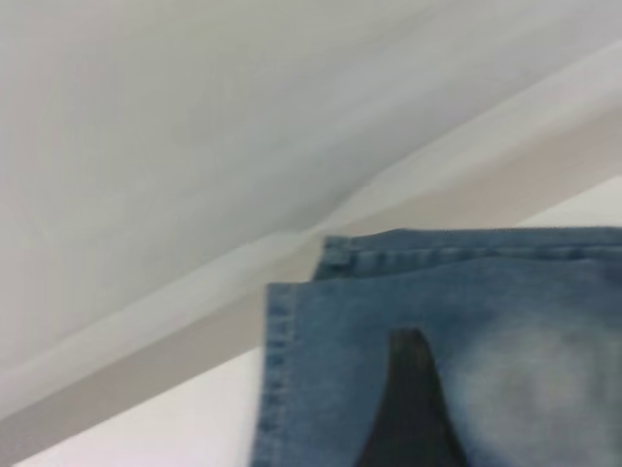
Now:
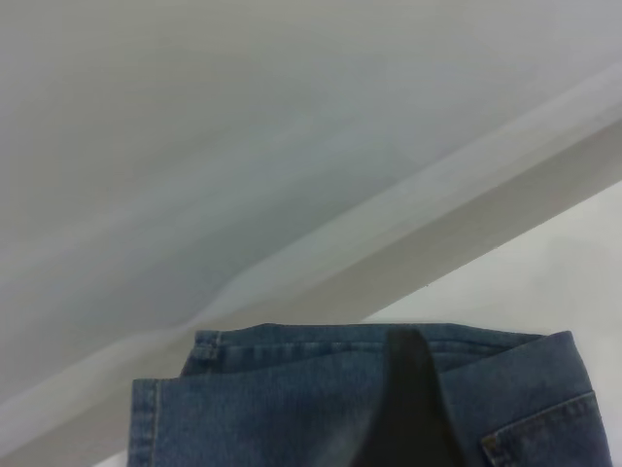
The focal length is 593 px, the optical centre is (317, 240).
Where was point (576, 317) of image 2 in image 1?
out of view
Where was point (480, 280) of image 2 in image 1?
out of view
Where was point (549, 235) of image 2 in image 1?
out of view
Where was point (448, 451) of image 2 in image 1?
on the gripper
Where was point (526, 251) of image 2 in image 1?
out of view
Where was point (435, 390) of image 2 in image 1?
on the gripper
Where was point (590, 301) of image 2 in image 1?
out of view
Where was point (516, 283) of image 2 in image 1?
out of view
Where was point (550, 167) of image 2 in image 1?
out of view
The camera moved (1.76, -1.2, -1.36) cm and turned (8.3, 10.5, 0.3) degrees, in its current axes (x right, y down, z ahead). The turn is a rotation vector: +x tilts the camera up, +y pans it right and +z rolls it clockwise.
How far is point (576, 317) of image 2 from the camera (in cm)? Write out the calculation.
In image 1: out of view, so can't triangulate
Depth by eye ≈ 41.6 cm
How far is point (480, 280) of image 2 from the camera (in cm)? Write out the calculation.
In image 1: out of view, so can't triangulate
Depth by eye ≈ 42.8 cm
